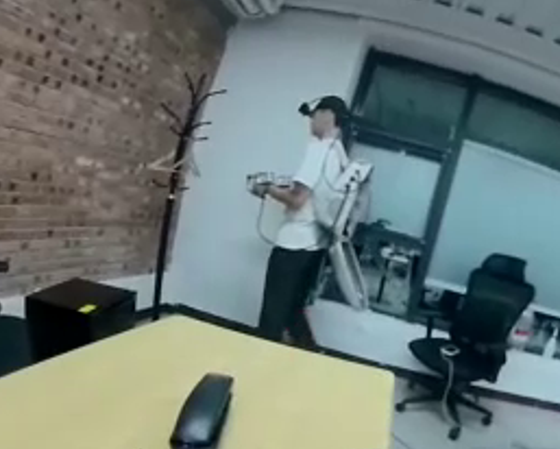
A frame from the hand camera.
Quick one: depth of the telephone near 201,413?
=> 14.5 in
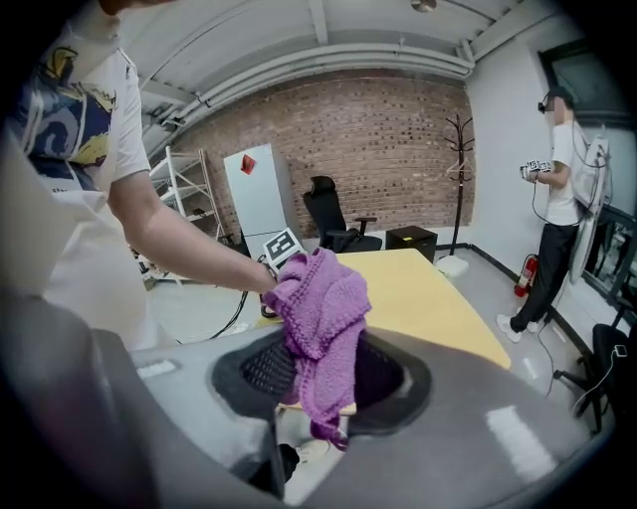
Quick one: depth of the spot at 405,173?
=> 63.9 in
